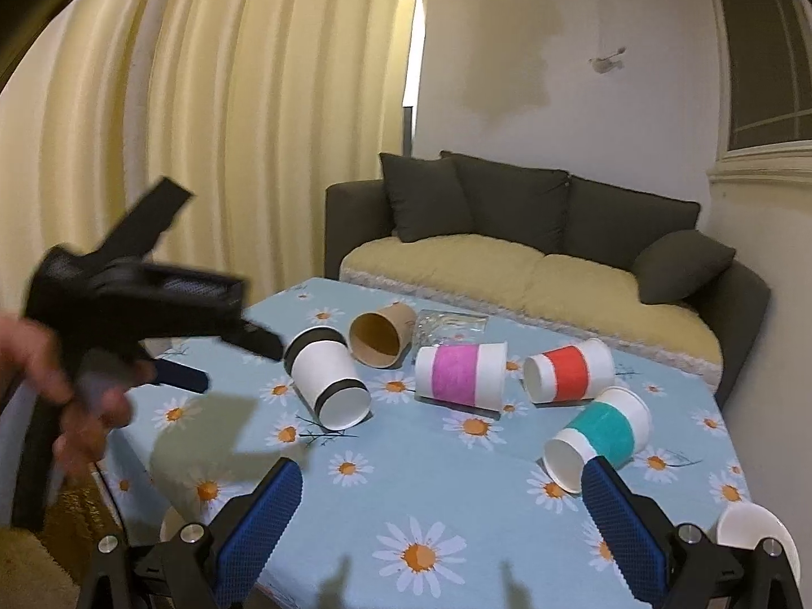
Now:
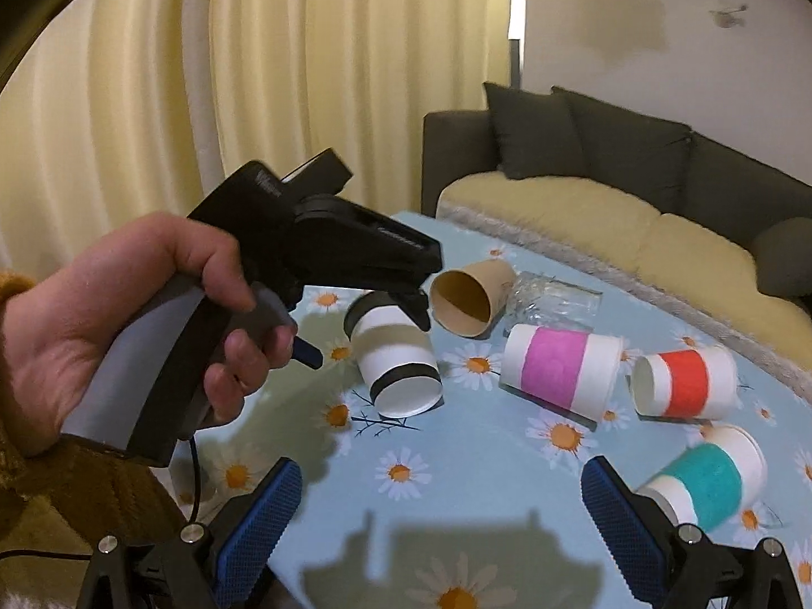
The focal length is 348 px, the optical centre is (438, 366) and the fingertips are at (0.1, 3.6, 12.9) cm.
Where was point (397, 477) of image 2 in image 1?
[346, 472]
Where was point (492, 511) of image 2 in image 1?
[429, 484]
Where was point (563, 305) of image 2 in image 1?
[458, 330]
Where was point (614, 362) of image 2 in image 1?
[503, 361]
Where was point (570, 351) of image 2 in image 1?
[467, 358]
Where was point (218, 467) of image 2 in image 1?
[189, 486]
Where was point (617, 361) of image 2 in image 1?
[507, 364]
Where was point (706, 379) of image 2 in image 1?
[584, 364]
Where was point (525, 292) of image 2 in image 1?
[425, 324]
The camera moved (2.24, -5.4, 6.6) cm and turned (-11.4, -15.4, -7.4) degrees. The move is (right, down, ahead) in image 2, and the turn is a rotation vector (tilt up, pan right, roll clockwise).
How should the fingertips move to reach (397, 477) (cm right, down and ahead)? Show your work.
Same point in image 1: (346, 472)
Lens distortion: small
Without the rotation = (346, 472) rotated by (11.4, 15.4, 7.4) degrees = (436, 391)
Shift in y = 391 - 477 = -86 px
Pixels from centre = 391 - 366 = 25 px
Depth = (focal length * move down - pixels from centre * move ahead) / shift = (348 * (-5.4) - 25 * 6.6) / (-86) = (-1879.2 - 165) / (-86) = -2044.2 / (-86) = 23.8 cm
Right of the camera ~ -2.9 cm
Down from the camera ~ 7.9 cm
Offset = (right, down, depth) - fingertips = (-2.9, 7.9, 23.8) - (0.1, 3.6, 12.9) = (-3.0, 4.3, 10.9) cm
Between the fingers? no
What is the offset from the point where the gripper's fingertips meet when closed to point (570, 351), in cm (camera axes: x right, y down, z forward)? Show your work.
Same point in image 1: (467, 358)
Lens distortion: small
Without the rotation = (467, 358) rotated by (11.4, 15.4, 7.4) degrees = (573, 295)
Shift in y = 295 - 351 = -56 px
Pixels from centre = 295 - 366 = -71 px
Depth = (focal length * move down - pixels from centre * move ahead) / shift = (348 * (-5.4) - (-71) * 6.6) / (-56) = (-1879.2 - (-468.6)) / (-56) = -1410.6 / (-56) = 25.2 cm
Right of the camera ~ 10.1 cm
Down from the camera ~ -1.2 cm
Offset = (right, down, depth) - fingertips = (10.1, -1.2, 25.2) - (0.1, 3.6, 12.9) = (10.0, -4.8, 12.3) cm
Between the fingers? no
